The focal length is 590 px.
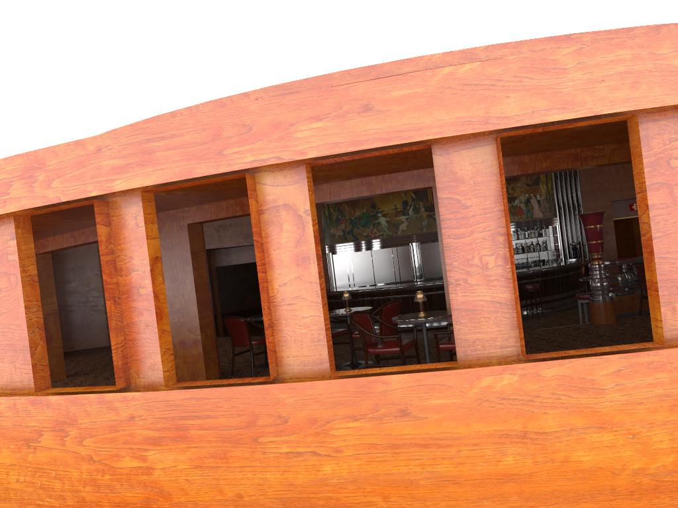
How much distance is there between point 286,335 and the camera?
13.6ft

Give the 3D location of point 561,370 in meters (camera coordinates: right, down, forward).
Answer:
(1.37, 0.67, 3.63)

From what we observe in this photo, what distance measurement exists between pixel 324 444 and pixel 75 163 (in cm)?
274

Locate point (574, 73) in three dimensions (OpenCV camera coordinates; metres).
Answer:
(1.44, -1.16, 3.58)

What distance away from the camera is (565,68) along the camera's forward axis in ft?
11.8

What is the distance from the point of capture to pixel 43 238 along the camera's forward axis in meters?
8.93

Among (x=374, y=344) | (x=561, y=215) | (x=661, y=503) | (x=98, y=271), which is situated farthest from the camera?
(x=561, y=215)

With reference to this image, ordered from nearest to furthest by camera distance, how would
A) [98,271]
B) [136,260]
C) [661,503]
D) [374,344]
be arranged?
[661,503] < [136,260] < [374,344] < [98,271]

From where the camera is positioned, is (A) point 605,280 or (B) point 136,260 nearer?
(B) point 136,260

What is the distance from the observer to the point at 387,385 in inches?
149

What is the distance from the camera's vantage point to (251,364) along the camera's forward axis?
7.75m

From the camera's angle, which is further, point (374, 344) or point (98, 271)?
point (98, 271)

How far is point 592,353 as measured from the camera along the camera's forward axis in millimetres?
3809

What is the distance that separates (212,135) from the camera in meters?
4.01

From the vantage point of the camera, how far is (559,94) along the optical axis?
360cm

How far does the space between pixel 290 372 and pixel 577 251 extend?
42.9ft

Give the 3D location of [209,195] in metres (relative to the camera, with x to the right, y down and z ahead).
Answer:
(-1.41, -0.73, 6.39)

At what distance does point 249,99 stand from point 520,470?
16.7ft

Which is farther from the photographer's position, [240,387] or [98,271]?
[98,271]

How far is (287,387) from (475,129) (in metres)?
2.07

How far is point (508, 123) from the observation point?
11.9ft

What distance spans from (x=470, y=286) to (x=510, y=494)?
133 cm

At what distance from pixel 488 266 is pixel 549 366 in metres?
0.74
